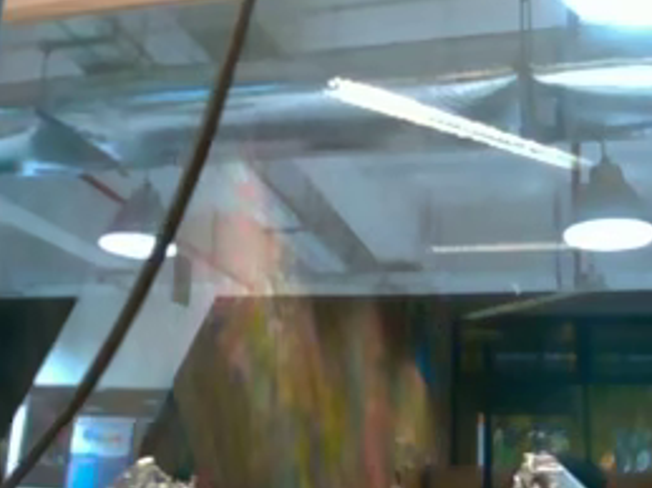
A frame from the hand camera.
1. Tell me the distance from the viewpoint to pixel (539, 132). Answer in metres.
2.14m
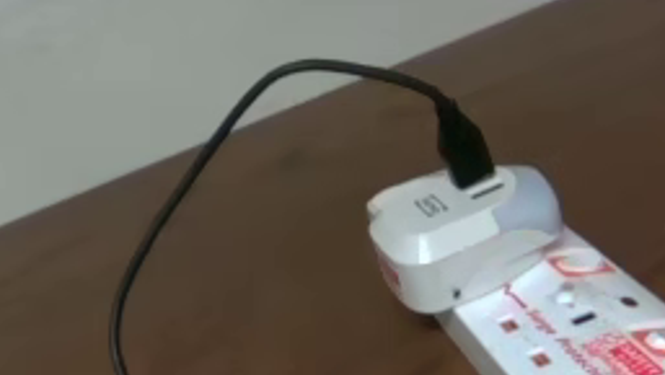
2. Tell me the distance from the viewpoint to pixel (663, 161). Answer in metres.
0.44m
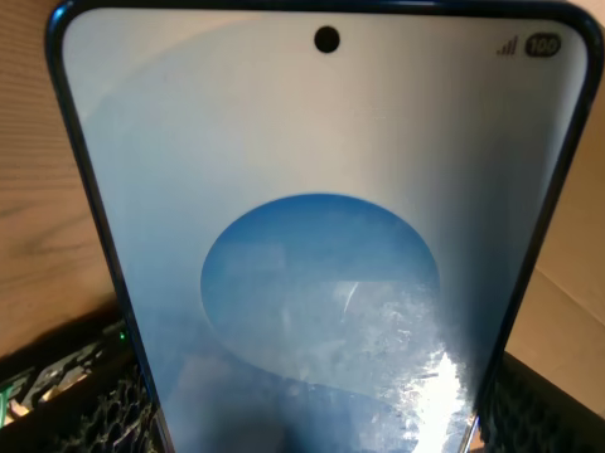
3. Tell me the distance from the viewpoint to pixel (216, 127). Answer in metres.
0.06m
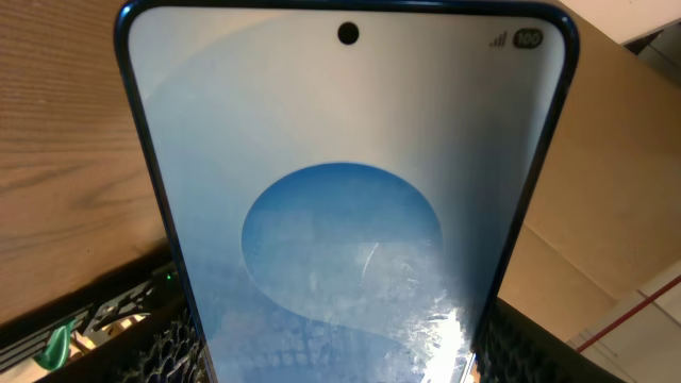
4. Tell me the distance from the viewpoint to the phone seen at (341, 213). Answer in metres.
0.07m
